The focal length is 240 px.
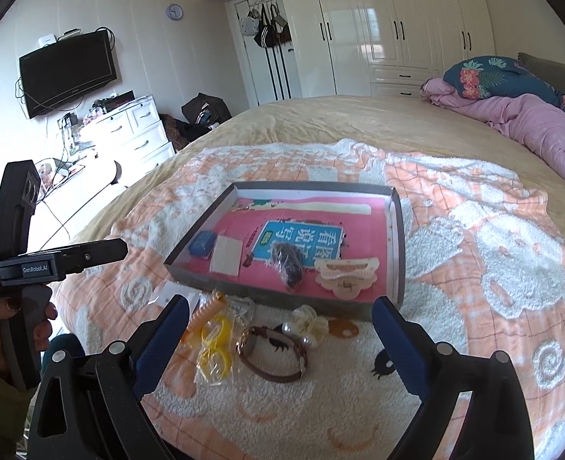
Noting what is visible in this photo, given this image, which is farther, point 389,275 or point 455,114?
point 455,114

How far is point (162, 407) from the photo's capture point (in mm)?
180

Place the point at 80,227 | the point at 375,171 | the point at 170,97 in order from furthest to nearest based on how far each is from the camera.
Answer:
1. the point at 170,97
2. the point at 80,227
3. the point at 375,171

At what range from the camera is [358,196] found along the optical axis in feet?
1.28

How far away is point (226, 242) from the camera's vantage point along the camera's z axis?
34.9 centimetres

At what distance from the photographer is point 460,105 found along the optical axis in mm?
930

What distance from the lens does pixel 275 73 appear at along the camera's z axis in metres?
2.85

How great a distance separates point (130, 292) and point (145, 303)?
0.05 meters

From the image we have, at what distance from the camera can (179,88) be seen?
193.6cm

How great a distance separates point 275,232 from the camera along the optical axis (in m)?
0.37

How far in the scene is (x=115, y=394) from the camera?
4.2 cm

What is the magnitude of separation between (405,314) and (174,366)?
26.4 centimetres

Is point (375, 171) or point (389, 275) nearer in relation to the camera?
point (389, 275)

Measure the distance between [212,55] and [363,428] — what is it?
331.2cm

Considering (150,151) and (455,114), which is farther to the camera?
(150,151)

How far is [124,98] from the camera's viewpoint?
1227 mm

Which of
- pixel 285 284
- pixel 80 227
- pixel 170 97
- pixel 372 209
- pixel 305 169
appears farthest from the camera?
pixel 170 97

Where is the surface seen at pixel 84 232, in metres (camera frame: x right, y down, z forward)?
(-0.599, 0.004, 0.530)

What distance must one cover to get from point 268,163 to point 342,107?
30.96 inches

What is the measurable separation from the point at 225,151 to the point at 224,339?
0.66 metres

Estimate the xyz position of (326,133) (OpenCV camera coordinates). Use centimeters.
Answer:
(15.2, -33.2, 75.8)

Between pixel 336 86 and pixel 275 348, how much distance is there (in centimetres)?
274.5

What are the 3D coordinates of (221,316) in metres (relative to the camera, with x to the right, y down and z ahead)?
(-0.067, 0.094, 0.242)
